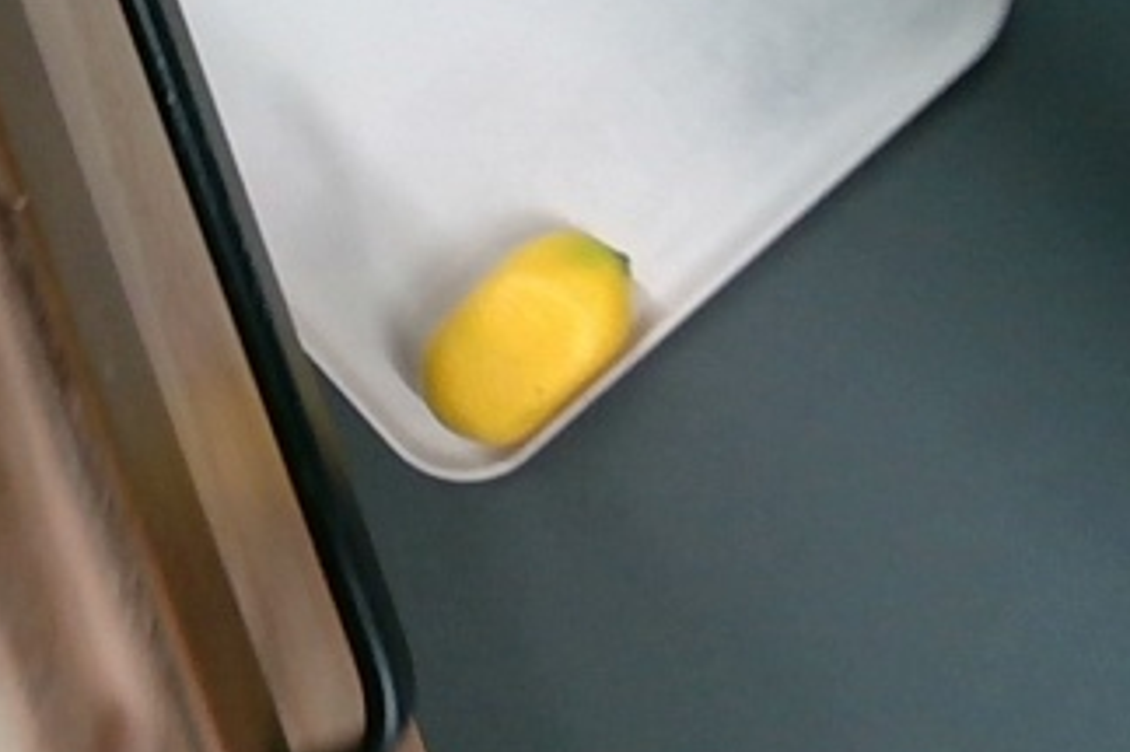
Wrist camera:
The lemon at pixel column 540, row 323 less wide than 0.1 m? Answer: yes
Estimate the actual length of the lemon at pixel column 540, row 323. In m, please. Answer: ~0.079 m
